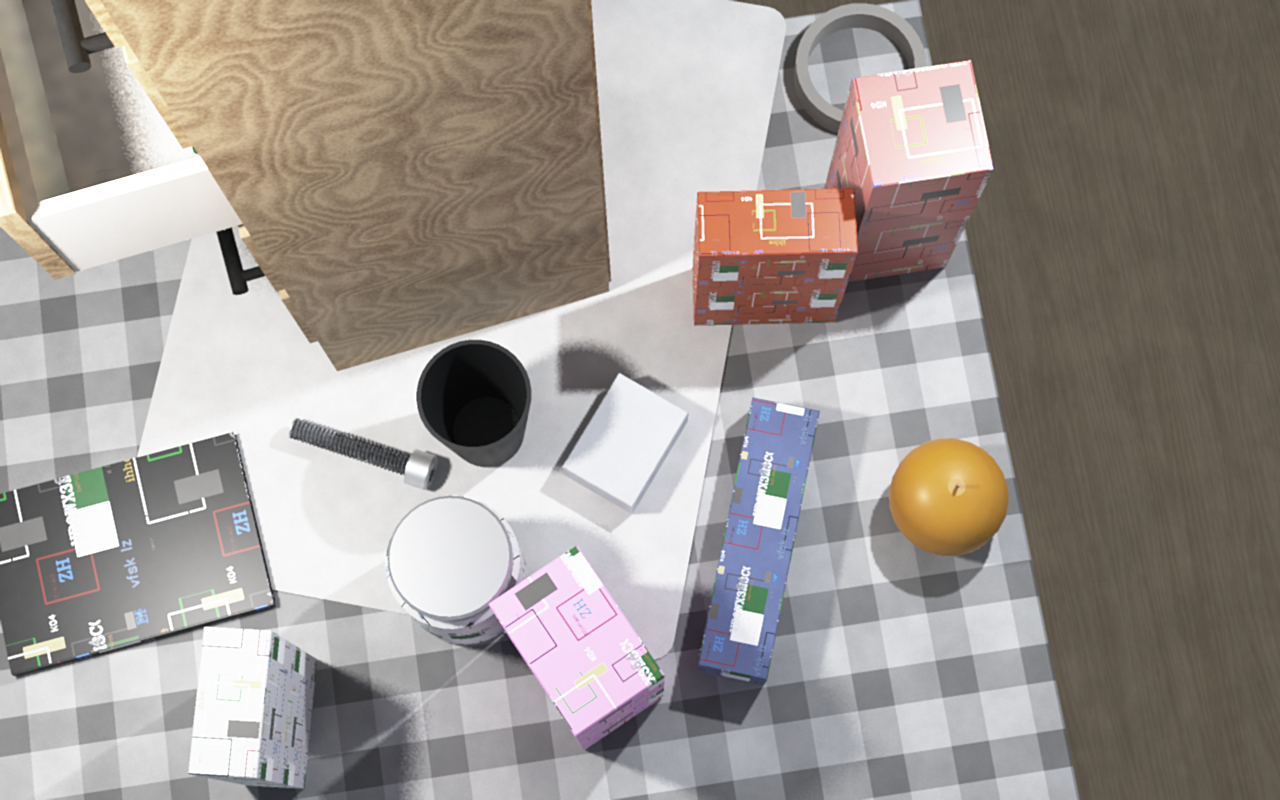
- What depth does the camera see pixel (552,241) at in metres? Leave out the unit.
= 1.26
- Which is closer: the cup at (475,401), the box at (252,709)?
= box
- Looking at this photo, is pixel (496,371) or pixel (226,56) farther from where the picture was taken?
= pixel (496,371)
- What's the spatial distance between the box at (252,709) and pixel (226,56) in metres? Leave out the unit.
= 0.45
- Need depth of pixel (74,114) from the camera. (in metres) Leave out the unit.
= 1.14
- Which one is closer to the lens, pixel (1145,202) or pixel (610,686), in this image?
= pixel (610,686)
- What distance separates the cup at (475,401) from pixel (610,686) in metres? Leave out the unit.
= 0.27
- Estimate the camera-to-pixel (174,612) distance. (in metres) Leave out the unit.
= 1.34
